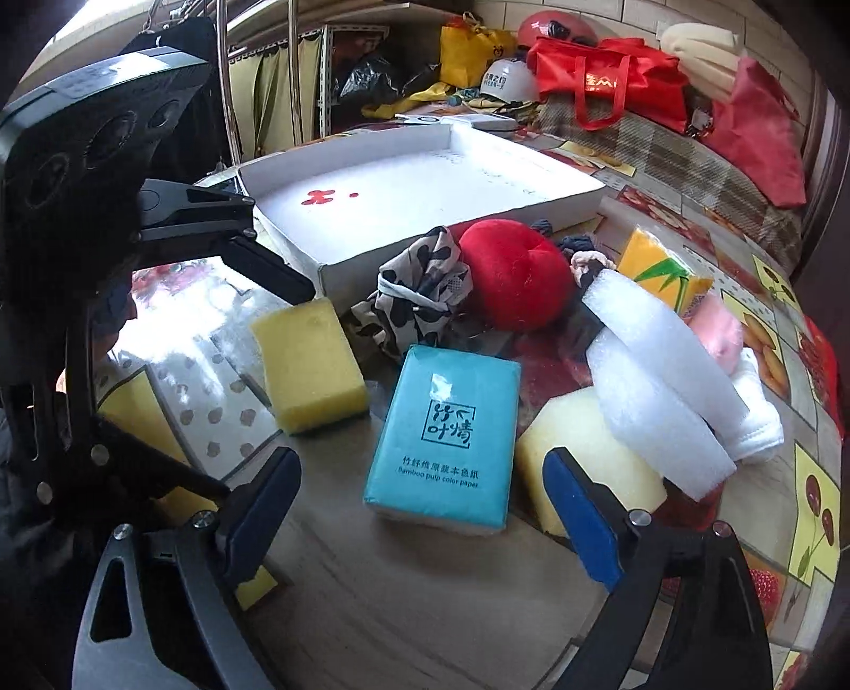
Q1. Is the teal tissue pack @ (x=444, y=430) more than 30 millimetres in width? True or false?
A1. True

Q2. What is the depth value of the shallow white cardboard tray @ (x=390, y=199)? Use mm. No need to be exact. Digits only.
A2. 279

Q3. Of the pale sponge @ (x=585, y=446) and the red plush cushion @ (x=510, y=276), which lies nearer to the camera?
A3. pale sponge

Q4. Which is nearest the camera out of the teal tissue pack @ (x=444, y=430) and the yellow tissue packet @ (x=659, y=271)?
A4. teal tissue pack

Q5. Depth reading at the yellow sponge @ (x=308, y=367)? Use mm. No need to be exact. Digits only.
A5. 131

